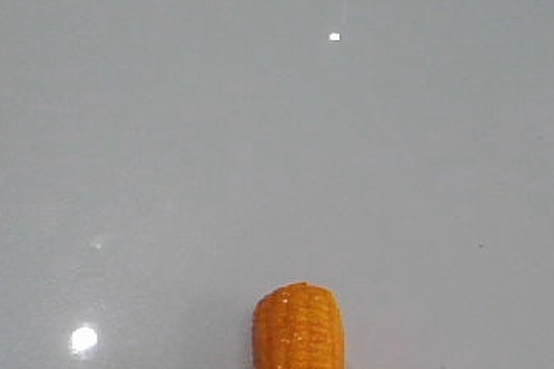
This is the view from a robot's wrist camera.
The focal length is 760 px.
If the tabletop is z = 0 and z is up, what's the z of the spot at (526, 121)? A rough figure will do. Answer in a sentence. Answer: It's 0 millimeters up.
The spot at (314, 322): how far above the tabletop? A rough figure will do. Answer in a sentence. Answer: It's 45 millimeters up.
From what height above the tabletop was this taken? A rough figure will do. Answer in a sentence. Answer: It's 341 millimeters up.
